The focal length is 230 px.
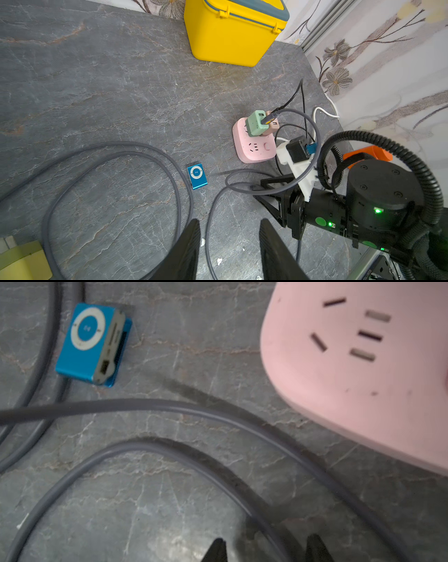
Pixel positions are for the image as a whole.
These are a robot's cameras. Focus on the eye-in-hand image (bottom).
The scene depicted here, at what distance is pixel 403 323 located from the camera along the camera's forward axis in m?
0.063

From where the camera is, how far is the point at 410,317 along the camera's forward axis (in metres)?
0.063

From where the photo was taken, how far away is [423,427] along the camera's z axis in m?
0.059

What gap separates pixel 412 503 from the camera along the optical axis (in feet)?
0.251

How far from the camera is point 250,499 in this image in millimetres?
101

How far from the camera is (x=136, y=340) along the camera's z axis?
0.445ft

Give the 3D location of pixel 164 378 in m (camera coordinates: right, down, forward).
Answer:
(-0.029, -0.021, 0.126)

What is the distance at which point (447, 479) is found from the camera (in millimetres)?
73

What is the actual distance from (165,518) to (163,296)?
10.6 cm

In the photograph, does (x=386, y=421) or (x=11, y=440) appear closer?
(x=386, y=421)

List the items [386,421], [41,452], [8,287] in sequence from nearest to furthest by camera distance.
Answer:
1. [386,421]
2. [41,452]
3. [8,287]

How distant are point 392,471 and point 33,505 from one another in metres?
0.184

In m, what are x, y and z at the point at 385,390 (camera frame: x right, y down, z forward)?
(0.049, -0.009, 0.064)

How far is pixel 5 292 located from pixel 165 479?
0.559 ft

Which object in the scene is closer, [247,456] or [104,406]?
[247,456]

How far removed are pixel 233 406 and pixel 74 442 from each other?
0.307 feet

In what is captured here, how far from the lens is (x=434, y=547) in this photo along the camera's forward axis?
2.86 inches
